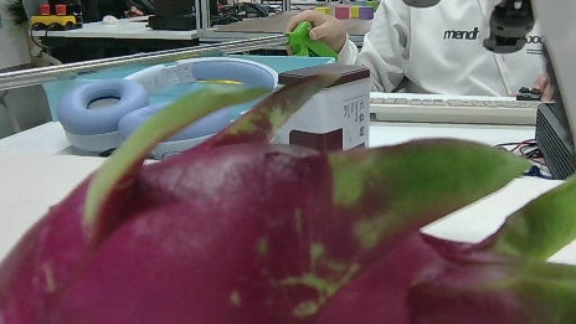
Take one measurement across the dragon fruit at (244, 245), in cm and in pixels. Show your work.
Actual span ≈ 14.7 cm
Edge pixels: (16, 245), (564, 245)
Span in the image = 564 - 16 = 548 px
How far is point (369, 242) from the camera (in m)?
0.14
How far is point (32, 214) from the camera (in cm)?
36.4
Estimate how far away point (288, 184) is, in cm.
14.4
